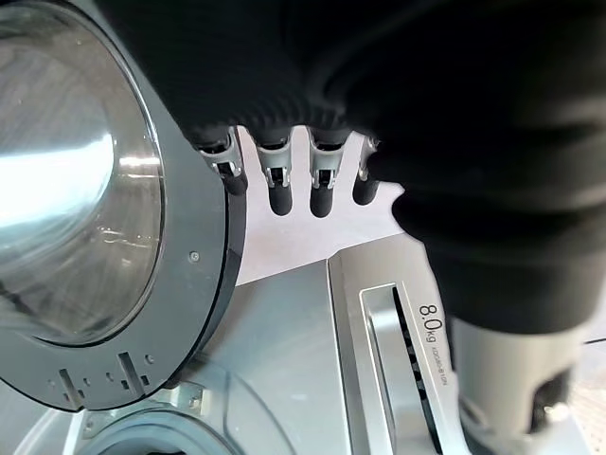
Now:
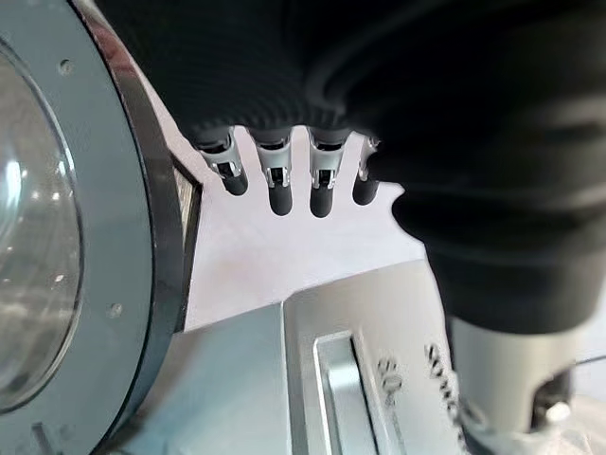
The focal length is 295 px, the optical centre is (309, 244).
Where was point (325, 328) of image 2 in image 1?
[369, 280]
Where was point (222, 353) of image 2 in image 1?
[274, 302]
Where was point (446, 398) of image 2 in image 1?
hidden
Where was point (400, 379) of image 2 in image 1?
[440, 320]
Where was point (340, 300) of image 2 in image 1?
[382, 257]
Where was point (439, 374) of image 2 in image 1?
hidden
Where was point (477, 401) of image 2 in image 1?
on the gripper
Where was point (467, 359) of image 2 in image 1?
on the gripper
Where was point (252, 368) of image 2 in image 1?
[302, 314]
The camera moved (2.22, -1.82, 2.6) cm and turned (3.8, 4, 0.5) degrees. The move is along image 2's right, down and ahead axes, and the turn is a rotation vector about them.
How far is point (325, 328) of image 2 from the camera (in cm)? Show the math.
Same point in image 1: (369, 280)
Lens distortion: small
Corrected for the turn = (369, 280) rotated by (-3.8, -4, -0.5) degrees = (349, 299)
Disparity in y = 299 - 328 = -29 px
Pixels from centre = 299 - 244 = 55 px
Depth = (focal length · move down - pixels from centre · move ahead) / disparity = (295 · (-1.82) - 55 · 2.6) / (-29) = (-536.9 - 143) / (-29) = -679.9 / (-29) = 23.4 cm
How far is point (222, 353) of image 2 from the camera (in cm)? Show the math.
Same point in image 1: (274, 302)
Lens distortion: small
Corrected for the turn = (274, 302) rotated by (-3.8, -4, -0.5) degrees = (253, 324)
Disparity in x = 253 - 222 = 31 px
Pixels from centre = 253 - 309 = -56 px
Depth = (focal length · move right - pixels from centre · move ahead) / disparity = (295 · 2.22 - (-56) · 2.6) / 31 = (654.9 - (-145.6)) / 31 = 800.5 / 31 = 25.8 cm
